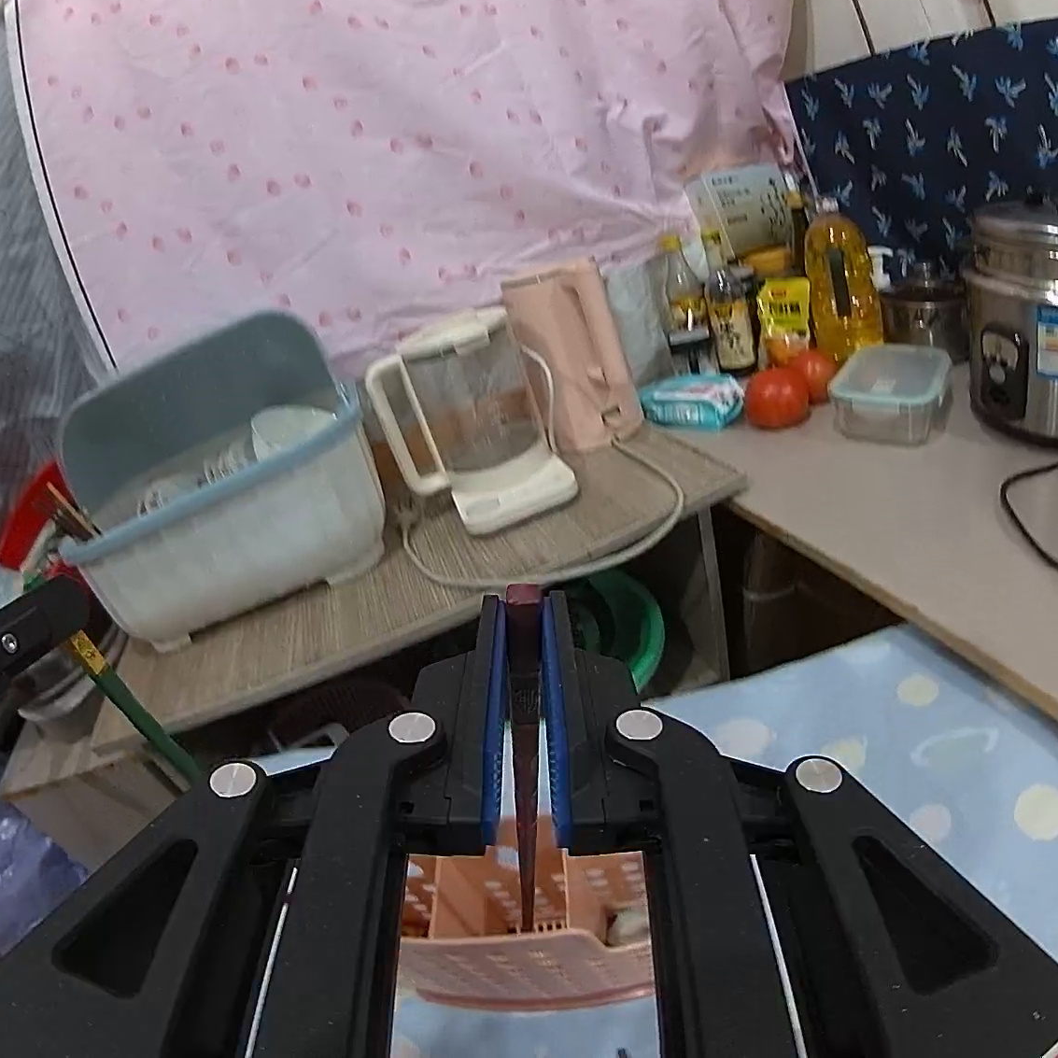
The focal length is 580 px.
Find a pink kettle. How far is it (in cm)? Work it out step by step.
Pixel: (578, 359)
Endpoints: (545, 269), (601, 448)
Size in the image = √((601 − 545)² + (448 − 269)²) = 188 px
Physical size ≈ 24.3 cm
Depth = focal length × physical size / size in the image = 580 × 24.3 / 188 = 75.0 cm
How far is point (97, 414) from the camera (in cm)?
59.3
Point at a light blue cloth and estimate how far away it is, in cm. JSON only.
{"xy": [942, 779], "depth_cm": 27.4}
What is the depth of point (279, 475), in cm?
54.8
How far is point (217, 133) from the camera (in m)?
0.62
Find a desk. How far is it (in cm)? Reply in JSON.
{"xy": [942, 517], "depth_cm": 45.6}
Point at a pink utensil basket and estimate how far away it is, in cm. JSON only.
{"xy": [522, 966], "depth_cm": 19.3}
